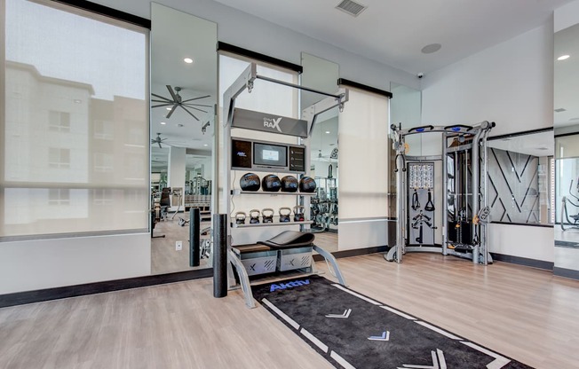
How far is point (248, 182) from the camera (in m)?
3.58
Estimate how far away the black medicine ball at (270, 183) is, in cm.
370.5
